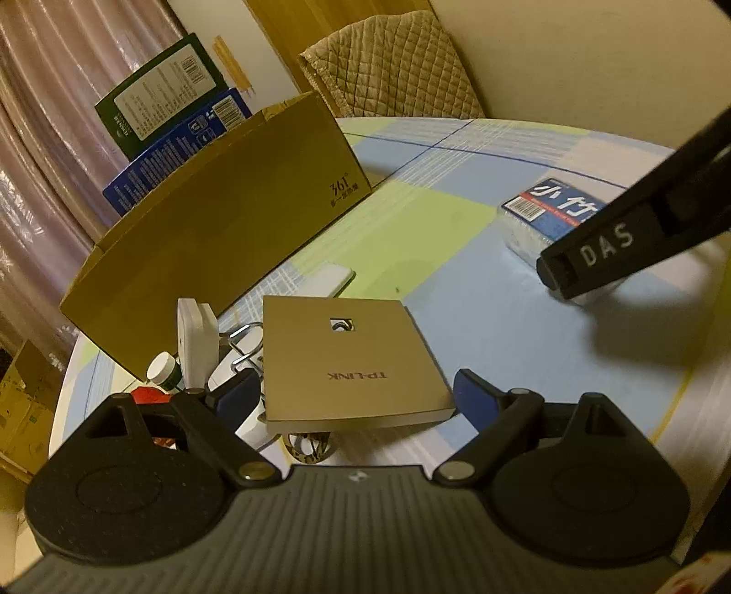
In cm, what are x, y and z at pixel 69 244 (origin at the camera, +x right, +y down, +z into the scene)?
(-132.3, -21.0, 114.6)

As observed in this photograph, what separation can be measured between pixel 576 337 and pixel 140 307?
345mm

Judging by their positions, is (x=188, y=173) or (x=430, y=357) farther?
(x=188, y=173)

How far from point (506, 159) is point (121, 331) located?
16.22 inches

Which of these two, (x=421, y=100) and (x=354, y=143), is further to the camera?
(x=421, y=100)

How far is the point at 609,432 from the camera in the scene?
0.220 ft

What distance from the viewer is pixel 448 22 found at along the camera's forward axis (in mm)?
734

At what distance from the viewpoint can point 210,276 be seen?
0.307 m

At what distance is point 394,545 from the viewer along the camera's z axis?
42 mm

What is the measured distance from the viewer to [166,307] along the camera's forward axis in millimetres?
294

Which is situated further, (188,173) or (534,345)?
(188,173)

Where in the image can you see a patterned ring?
(308, 446)

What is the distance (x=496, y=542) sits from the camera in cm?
4.0

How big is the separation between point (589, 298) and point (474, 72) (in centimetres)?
95.8

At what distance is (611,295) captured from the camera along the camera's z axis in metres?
0.149

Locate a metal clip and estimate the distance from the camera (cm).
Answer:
(246, 347), 24.2 cm

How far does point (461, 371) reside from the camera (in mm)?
131

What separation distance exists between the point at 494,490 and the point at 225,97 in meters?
0.579

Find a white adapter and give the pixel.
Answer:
(197, 343)

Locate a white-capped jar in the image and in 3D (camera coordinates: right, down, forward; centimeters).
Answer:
(162, 368), at (-16.7, 6.7, 25.5)

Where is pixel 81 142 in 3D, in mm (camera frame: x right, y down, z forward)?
(-1195, -639, 1007)
